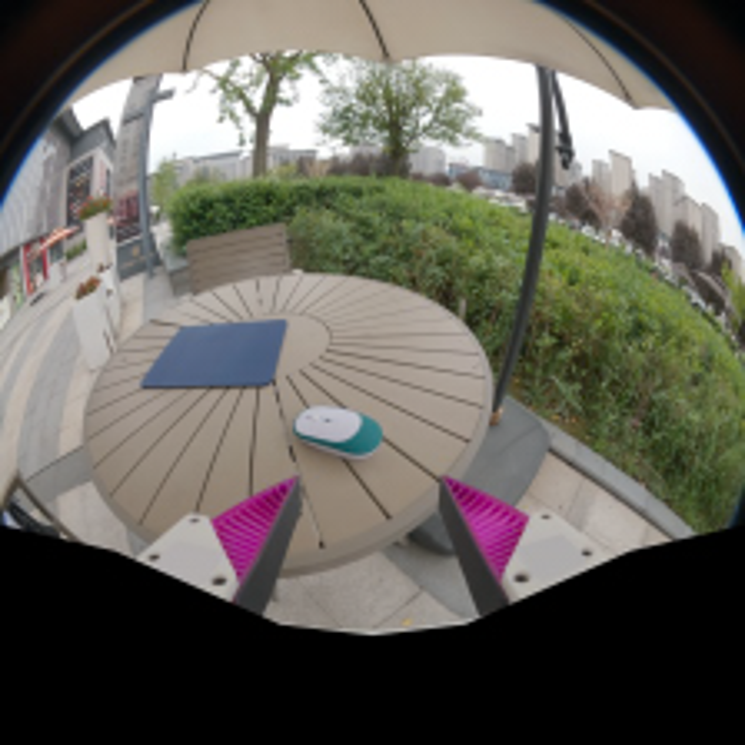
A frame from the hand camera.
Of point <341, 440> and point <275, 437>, point <341, 440> is higher.
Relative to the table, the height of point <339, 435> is 2.6 centimetres.
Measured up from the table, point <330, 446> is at 1.5 centimetres.
